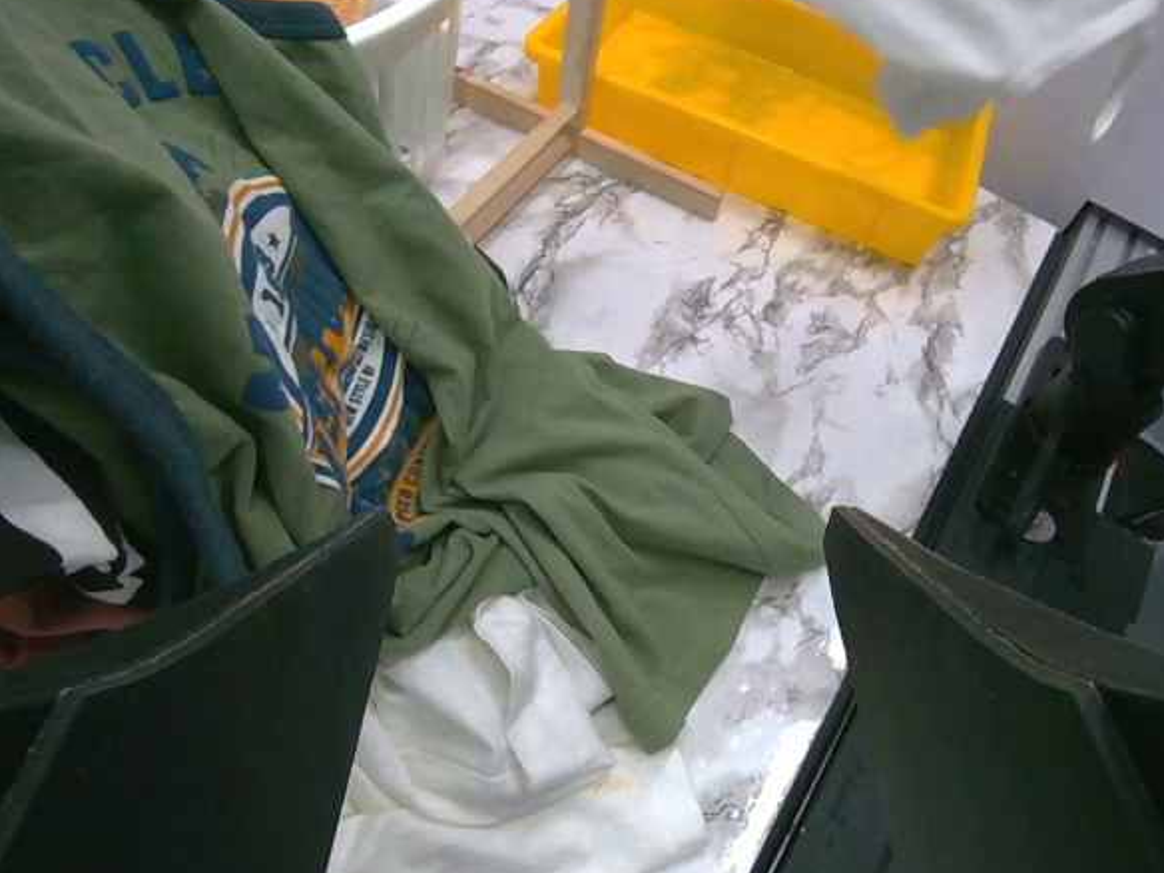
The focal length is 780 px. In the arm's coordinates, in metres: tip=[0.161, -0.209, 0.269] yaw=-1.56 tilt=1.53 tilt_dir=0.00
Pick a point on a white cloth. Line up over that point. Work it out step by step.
White cloth: at (499, 780)
Where the gripper would land: (525, 786)
Offset right in the image: about -0.011 m
Offset up in the image: about 0.002 m
Image right, in the arm's axes = (cos(yaw), sin(yaw)) = (cos(-1.56), sin(-1.56)) = (0.011, -1.000)
Image up, in the arm's axes = (-sin(yaw), cos(yaw)) = (1.000, 0.011)
Move = offset right * image right + offset up * image up = -0.011 * (0.011, -1.000) + 0.002 * (1.000, 0.011) = (0.002, 0.011) m
New position = tip + move = (0.161, -0.209) + (0.002, 0.011) = (0.163, -0.198) m
Distance to move = sqrt(0.002^2 + 0.011^2) = 0.011 m
Lined up to begin with (within 0.02 m)? 0.011 < 0.02, so yes
